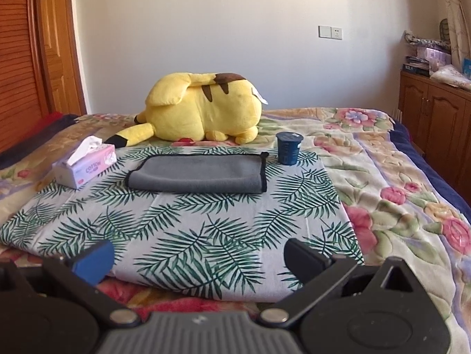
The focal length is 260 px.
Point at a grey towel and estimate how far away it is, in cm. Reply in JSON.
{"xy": [198, 174], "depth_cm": 55.1}
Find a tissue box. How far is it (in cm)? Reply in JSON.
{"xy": [74, 175], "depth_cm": 53.3}
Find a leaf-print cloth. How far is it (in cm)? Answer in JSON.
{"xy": [219, 246], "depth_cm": 36.7}
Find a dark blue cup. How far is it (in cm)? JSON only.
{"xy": [288, 141], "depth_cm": 56.2}
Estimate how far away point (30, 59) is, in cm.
82.0
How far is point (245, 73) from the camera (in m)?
1.637
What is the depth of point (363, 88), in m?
1.463
